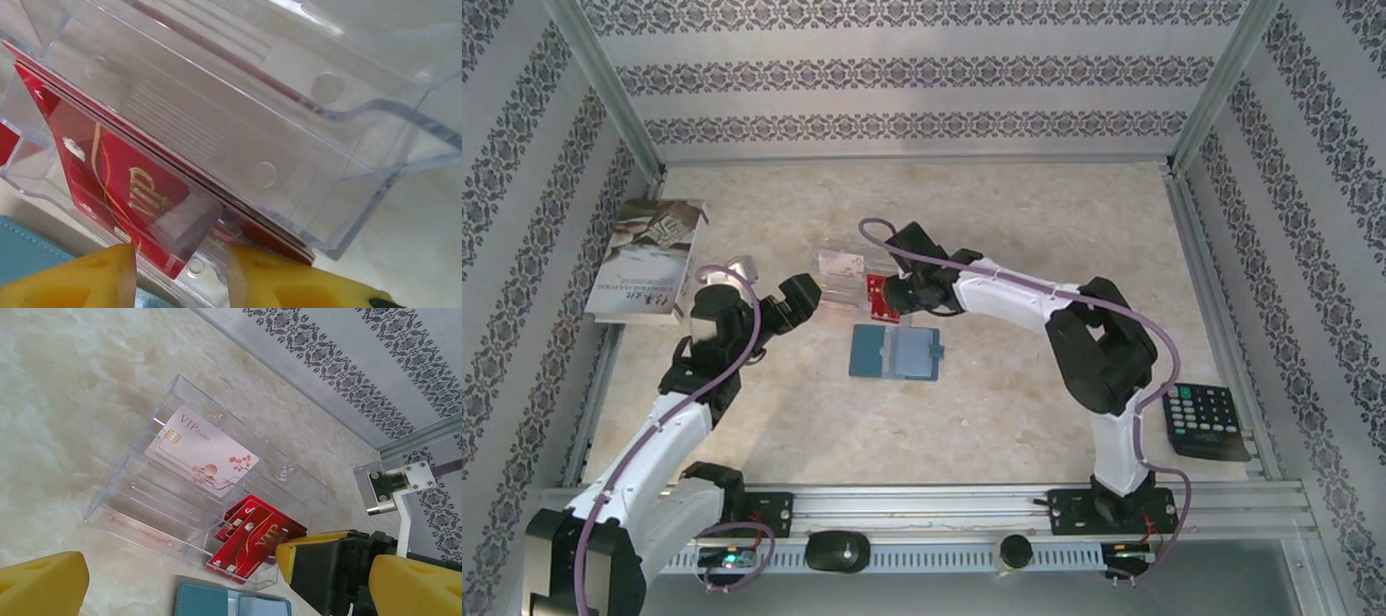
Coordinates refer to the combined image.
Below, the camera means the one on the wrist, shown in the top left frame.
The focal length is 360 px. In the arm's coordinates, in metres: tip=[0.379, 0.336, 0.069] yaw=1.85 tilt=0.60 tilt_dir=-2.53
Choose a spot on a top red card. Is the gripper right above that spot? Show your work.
Top red card: pixel (121, 183)
Where the gripper would land: (189, 254)
Offset right in the picture ≈ -0.018 m
Offset up in the picture ≈ 0.021 m
Picture right, in the arm's axes = (cos(yaw), sin(yaw)) = (cos(1.85), sin(1.85)) = (-0.276, 0.961)
Picture up, in the arm's axes = (-sin(yaw), cos(yaw)) = (-0.961, -0.276)
Move = offset right × picture right + offset up × picture up = -0.018 × (-0.276, 0.961) + 0.021 × (-0.961, -0.276) = (-0.015, -0.023) m
Target = tip + move = (0.379, 0.336) + (-0.015, -0.023) = (0.364, 0.313) m
Distance to move = √((-0.015)² + (-0.023)²) = 0.027 m
Lined up (within 0.02 m)? 0.027 ≥ 0.02, so no
